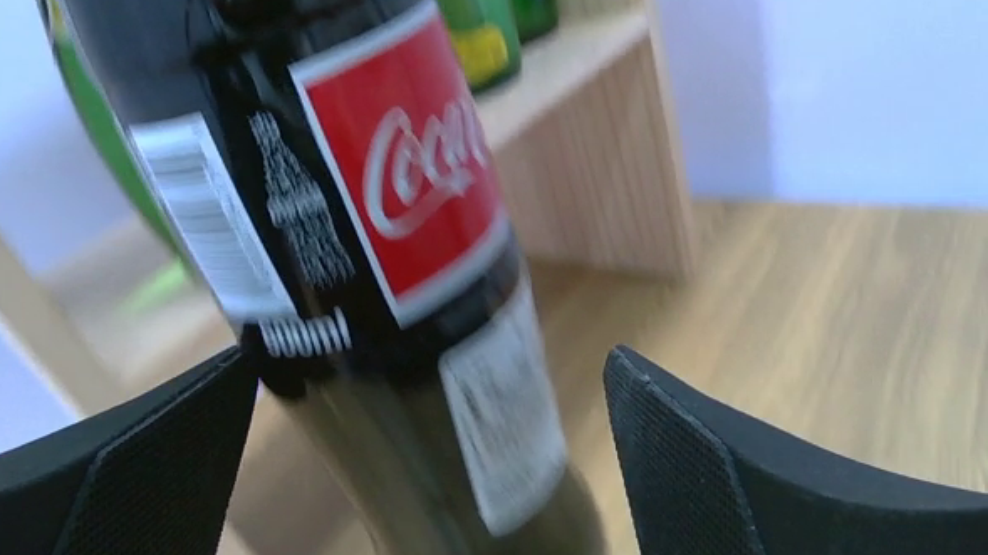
end effector to the bottle at x=255, y=14 axial ... 0.008 m
lateral correction for the bottle at x=255, y=14 ... left
fingertip plane to the red label at x=386, y=98 ... 0.006 m
